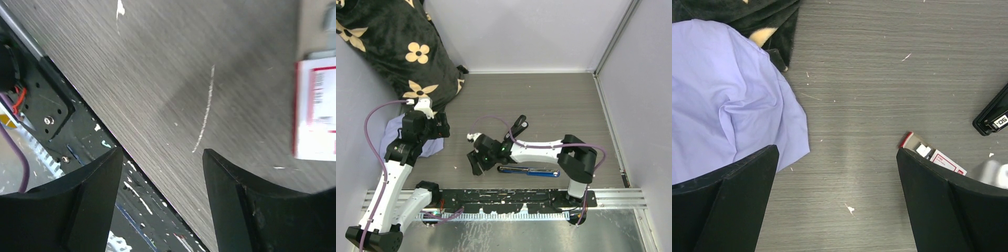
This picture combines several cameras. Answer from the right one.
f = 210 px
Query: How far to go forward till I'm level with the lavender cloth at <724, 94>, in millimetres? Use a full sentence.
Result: Along the gripper's pointing direction, the lavender cloth at <724, 94> lies ahead of the fingertips by 133 millimetres.
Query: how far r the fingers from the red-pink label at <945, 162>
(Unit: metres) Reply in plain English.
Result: Straight-line range from the fingertips to the red-pink label at <945, 162>: 0.289 metres.
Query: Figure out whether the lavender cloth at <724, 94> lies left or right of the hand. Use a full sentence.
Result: The lavender cloth at <724, 94> is positioned to the gripper's left.
